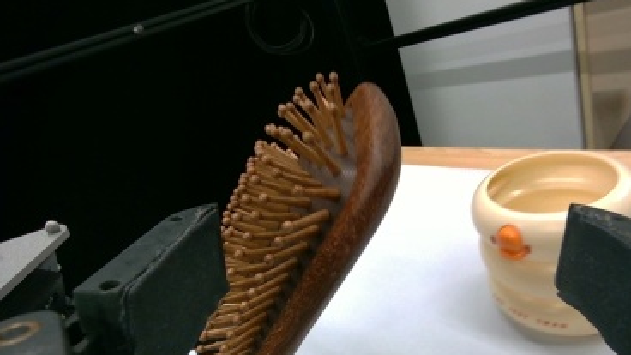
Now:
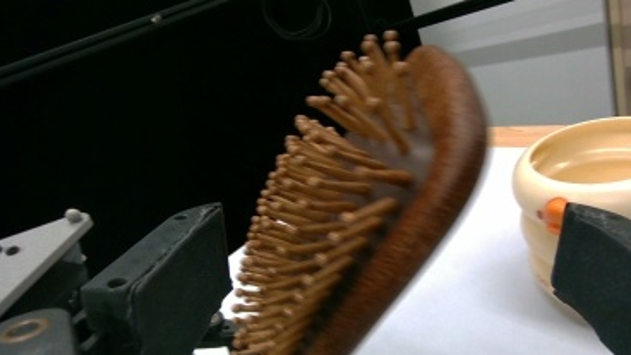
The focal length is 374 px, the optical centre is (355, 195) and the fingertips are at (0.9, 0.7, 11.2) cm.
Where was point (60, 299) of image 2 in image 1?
[37, 305]
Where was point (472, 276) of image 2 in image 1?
[437, 293]
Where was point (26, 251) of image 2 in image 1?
[7, 259]
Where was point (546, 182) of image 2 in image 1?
[499, 210]
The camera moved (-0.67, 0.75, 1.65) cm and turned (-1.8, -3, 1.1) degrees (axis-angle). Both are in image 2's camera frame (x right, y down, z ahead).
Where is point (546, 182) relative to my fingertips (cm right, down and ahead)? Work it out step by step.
Match in image 1: (499, 210)
Lens distortion: small
With the camera's turn undone = (499, 210) rotated by (1.8, 3, -1.1) degrees = (522, 195)
Parallax in x = 522 − 546 = -24 px
Pixels from centre = 522 − 355 = 167 px
Depth = (focal length × move right − pixels from centre × move ahead) / parallax = (374 × (-0.67) − 167 × 1.65) / (-24) = (-250.58 − 275.55) / (-24) = -526.13 / (-24) = 21.9 cm
Right of the camera = (x − centre x) × depth / focal length = (546 − 355) × 21.9 / 374 = 11.2 cm
Down from the camera = (y − centre y) × depth / focal length = (182 − 195) × 21.9 / 374 = -0.8 cm
From the fingertips = (right, down, depth) − fingertips = (11.2, -0.8, 21.9) − (0.9, 0.7, 11.2) = (10.3, -1.5, 10.7) cm
Would the fingertips close on that exact spot? no
